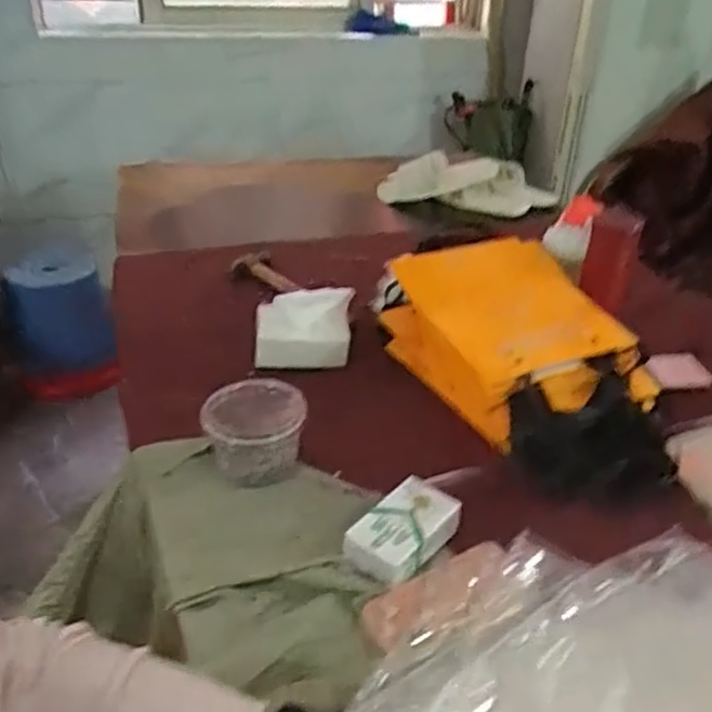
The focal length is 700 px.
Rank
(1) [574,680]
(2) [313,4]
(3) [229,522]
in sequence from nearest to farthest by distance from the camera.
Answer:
(1) [574,680] < (3) [229,522] < (2) [313,4]

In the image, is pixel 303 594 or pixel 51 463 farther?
pixel 51 463

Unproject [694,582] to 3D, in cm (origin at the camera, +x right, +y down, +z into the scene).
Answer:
(28.9, 19.4, 59.5)

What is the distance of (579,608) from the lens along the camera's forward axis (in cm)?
57.4

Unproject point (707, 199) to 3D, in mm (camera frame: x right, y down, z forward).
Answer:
(887, -395, 1761)

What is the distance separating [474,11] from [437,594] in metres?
2.238

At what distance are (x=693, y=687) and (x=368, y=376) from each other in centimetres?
56.1

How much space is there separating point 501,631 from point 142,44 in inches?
71.16

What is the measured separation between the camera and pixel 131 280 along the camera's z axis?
1.203 m

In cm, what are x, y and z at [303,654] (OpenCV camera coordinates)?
(-4.5, 25.7, 60.0)

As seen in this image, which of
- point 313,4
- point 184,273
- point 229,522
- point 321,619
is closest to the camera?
point 321,619

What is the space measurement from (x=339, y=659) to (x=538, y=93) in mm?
1790

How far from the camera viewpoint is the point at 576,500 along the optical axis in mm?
738

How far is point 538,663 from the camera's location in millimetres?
538

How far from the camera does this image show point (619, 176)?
72.28 inches

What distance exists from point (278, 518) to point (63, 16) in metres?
1.513

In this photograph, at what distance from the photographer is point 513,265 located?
0.919 metres

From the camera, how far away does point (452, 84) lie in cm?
245.8

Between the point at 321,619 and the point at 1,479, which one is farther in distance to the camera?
the point at 1,479

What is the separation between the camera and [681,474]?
790 millimetres

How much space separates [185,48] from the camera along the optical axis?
1.869 m

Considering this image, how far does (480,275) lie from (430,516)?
1.227ft
